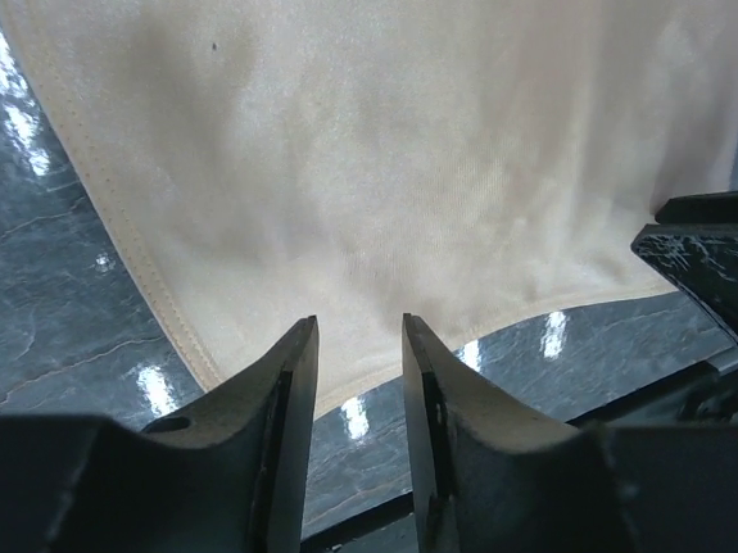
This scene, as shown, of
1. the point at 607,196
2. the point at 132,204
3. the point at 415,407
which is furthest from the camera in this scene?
the point at 607,196

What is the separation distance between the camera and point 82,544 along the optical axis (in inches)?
1.29

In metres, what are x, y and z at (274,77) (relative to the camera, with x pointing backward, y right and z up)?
(-0.145, -0.028, 0.058)

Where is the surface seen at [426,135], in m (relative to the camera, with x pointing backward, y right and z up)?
(-0.175, 0.020, 0.049)

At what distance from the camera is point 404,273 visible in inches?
7.99

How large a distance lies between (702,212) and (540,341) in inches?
3.84

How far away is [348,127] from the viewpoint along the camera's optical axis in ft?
0.530

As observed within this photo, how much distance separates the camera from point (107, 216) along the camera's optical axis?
0.146m

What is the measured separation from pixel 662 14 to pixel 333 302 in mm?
166

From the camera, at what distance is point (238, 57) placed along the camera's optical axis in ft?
0.453

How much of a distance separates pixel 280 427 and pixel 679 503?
0.064m

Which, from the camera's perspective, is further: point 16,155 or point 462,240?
point 462,240

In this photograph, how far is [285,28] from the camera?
0.456 ft

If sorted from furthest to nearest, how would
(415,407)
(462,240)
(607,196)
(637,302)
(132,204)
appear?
(637,302), (607,196), (462,240), (132,204), (415,407)

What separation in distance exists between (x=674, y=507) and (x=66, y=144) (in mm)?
151

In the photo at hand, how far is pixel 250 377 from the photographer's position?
0.097 meters

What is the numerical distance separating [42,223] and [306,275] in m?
0.084

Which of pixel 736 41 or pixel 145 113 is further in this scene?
pixel 736 41

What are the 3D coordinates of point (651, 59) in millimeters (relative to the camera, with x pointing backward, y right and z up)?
(-197, 112, 86)

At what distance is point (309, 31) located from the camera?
142mm

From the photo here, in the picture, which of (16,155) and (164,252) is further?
(164,252)

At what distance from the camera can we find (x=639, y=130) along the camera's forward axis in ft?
0.703

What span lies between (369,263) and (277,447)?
11.8 cm
